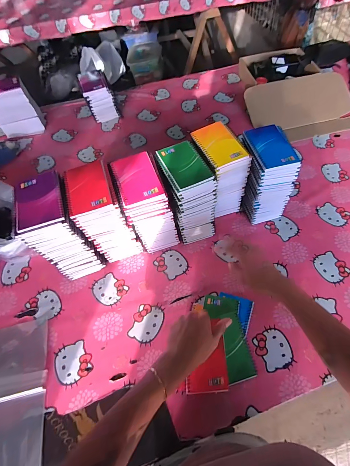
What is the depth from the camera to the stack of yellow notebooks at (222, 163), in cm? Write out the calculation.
Edge pixels: (212, 123), (239, 211)
Physical size across the view ≈ 23.8 cm
Apparent size = sqrt((239 - 212)^2 + (211 - 123)^2) = 92 px
Focal length ≈ 260 px
Depth = focal length * physical size / apparent size = 260 * 23.8 / 92 = 67.3 cm
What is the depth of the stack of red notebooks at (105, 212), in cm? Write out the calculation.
Edge pixels: (75, 168), (119, 260)
Physical size across the view ≈ 24.5 cm
Apparent size = sqrt((119 - 75)^2 + (260 - 168)^2) = 102 px
Depth = focal length * physical size / apparent size = 260 * 24.5 / 102 = 62.5 cm
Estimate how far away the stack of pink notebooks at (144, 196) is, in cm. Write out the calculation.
Edge pixels: (129, 156), (161, 250)
Physical size across the view ≈ 24.2 cm
Apparent size = sqrt((161 - 129)^2 + (250 - 156)^2) = 99 px
Depth = focal length * physical size / apparent size = 260 * 24.2 / 99 = 63.6 cm
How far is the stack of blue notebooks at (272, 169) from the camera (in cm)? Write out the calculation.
Edge pixels: (271, 124), (271, 220)
Physical size across the view ≈ 24.6 cm
Apparent size = 220 - 124 = 96 px
Depth = focal length * physical size / apparent size = 260 * 24.6 / 96 = 66.6 cm
